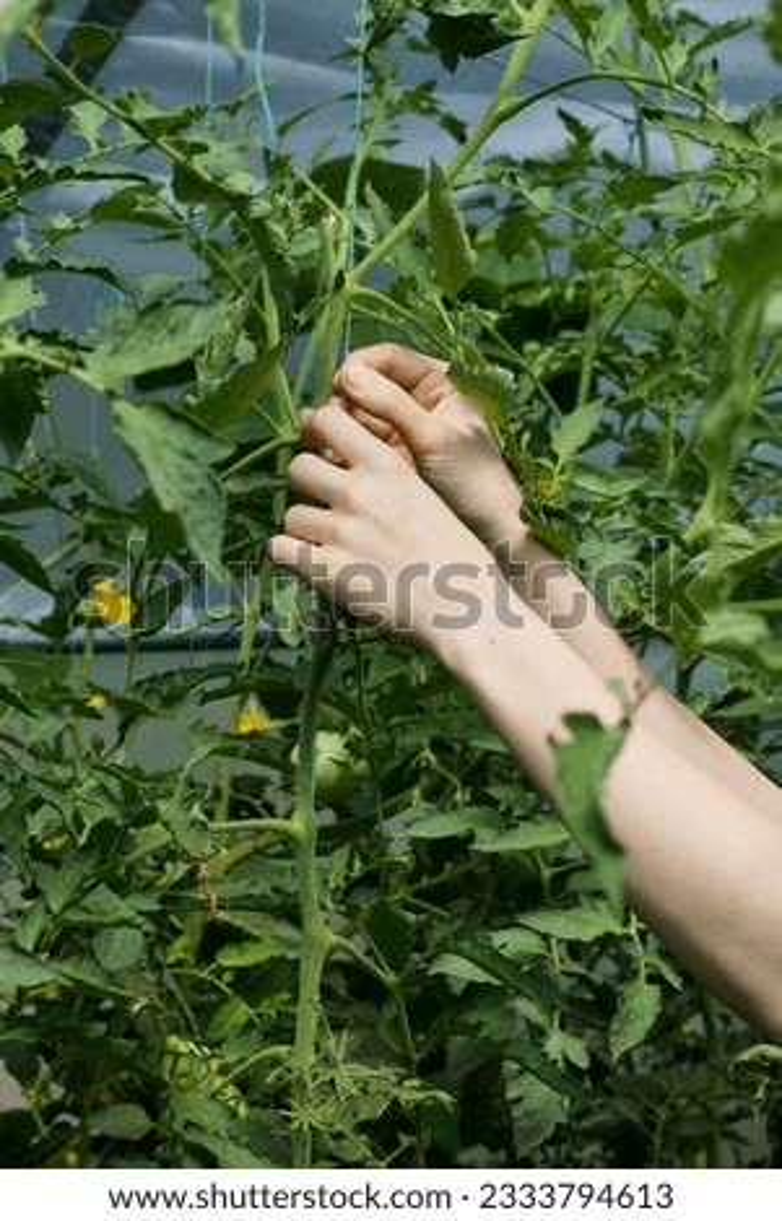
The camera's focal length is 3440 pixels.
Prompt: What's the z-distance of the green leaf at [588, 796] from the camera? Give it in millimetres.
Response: 1450 millimetres.

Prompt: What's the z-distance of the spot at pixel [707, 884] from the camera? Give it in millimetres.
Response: 1985 millimetres.

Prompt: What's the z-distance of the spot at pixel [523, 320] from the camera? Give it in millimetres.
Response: 3077 millimetres.

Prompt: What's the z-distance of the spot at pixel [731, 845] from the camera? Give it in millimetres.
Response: 1980 millimetres.

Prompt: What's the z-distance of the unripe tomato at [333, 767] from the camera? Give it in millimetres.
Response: 2506 millimetres.

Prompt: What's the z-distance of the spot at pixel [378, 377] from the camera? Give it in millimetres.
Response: 2094 millimetres.

